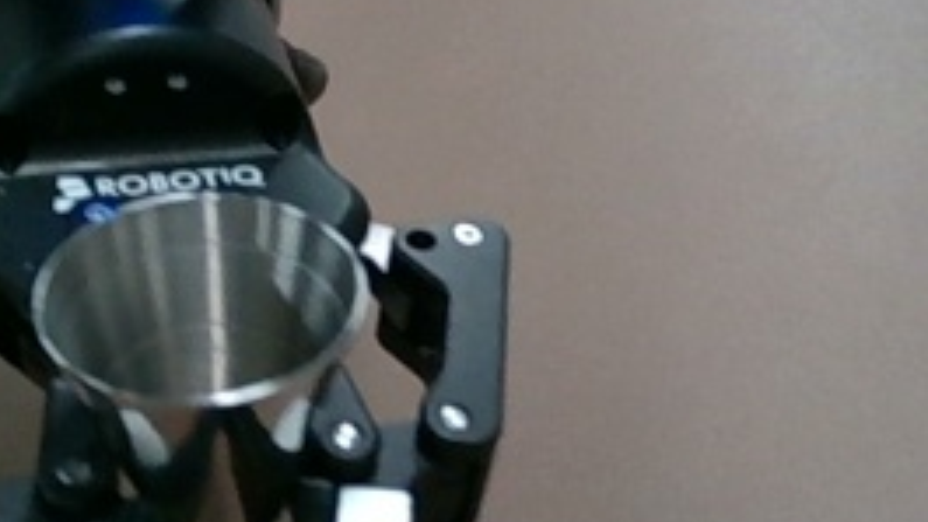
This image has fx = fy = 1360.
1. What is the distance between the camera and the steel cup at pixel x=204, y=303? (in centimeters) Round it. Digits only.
21
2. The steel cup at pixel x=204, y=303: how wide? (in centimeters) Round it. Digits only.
5
